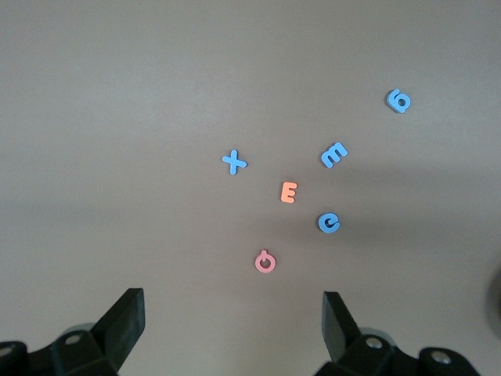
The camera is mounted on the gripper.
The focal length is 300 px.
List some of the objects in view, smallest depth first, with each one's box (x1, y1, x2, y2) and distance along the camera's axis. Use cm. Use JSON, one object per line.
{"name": "blue letter", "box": [321, 143, 348, 168], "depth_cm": 46.2}
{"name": "blue plus sign", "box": [222, 150, 247, 175], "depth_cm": 47.0}
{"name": "blue letter", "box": [318, 212, 341, 233], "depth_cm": 48.3}
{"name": "pink letter", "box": [255, 250, 276, 273], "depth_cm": 49.8}

